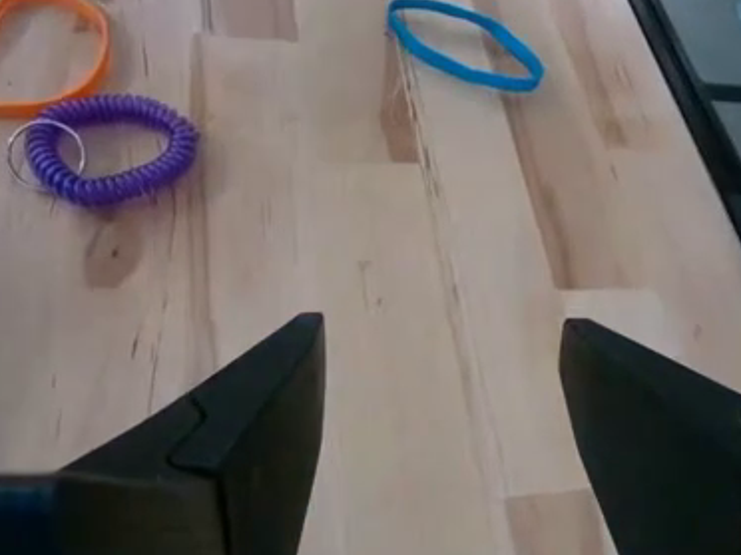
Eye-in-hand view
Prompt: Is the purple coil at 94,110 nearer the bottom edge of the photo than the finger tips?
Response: No.

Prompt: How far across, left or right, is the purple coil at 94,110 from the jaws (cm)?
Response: Roughly 11.3cm to the left.

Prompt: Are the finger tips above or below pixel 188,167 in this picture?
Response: In the picture, the finger tips are below pixel 188,167.

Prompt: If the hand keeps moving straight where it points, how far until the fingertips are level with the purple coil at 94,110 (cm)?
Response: Around 13.2cm to go.

